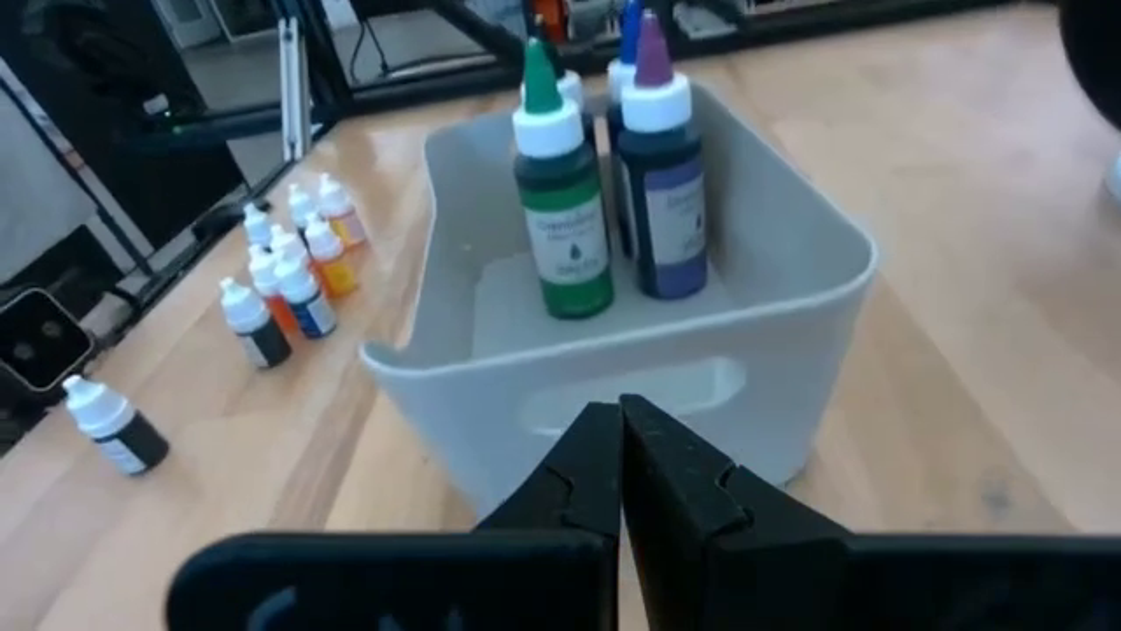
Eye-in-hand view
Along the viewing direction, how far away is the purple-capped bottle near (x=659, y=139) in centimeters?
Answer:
Approx. 22.7 cm
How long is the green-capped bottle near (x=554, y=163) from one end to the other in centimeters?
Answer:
Approx. 11.6 cm
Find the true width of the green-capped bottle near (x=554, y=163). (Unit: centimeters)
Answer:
Approx. 3.3 cm
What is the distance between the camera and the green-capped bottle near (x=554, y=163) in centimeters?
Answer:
Approx. 22.7 cm
